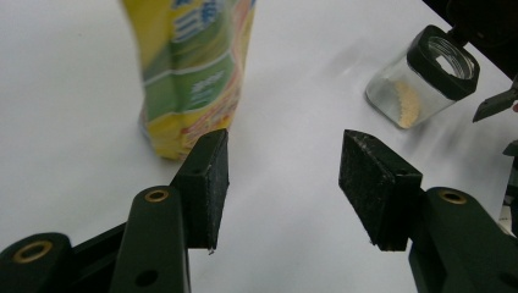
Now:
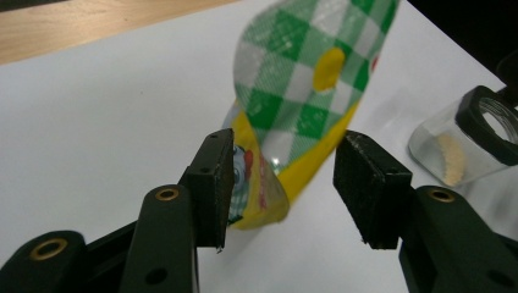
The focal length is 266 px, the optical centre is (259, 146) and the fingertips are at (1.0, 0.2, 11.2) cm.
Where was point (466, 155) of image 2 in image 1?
[420, 98]
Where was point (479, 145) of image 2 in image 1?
[431, 85]
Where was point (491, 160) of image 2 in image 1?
[441, 98]
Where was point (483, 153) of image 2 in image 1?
[434, 92]
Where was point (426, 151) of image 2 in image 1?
[383, 97]
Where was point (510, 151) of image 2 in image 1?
[458, 88]
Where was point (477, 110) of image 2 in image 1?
[427, 50]
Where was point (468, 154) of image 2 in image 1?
[422, 96]
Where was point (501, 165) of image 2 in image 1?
[449, 101]
